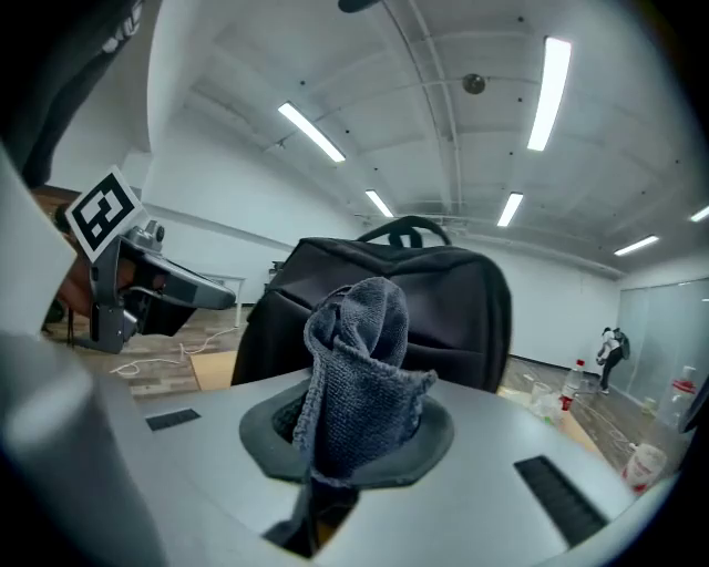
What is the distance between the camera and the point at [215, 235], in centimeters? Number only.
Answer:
232.6
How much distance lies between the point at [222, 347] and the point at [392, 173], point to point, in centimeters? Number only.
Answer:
416.2
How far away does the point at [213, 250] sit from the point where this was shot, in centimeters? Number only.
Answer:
236.0
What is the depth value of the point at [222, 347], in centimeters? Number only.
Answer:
159.3
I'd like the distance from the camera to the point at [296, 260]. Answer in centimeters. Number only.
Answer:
23.4
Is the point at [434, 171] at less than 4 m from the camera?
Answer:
yes
